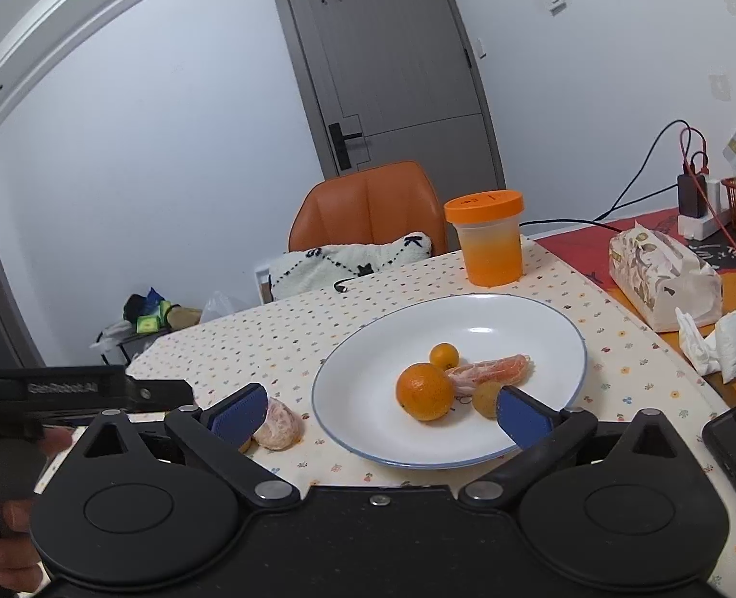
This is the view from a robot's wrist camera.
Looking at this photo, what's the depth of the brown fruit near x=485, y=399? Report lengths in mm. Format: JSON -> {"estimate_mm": 223}
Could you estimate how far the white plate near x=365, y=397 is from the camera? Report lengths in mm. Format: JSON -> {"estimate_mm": 288}
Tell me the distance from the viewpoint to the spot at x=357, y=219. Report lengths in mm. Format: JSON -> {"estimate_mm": 1031}
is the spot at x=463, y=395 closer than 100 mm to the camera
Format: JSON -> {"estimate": false}
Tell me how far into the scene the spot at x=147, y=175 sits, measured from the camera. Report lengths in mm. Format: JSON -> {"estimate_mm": 1600}
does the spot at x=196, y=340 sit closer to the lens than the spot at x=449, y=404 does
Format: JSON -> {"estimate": false}
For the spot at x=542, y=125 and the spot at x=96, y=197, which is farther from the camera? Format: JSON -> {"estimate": "spot at x=96, y=197"}
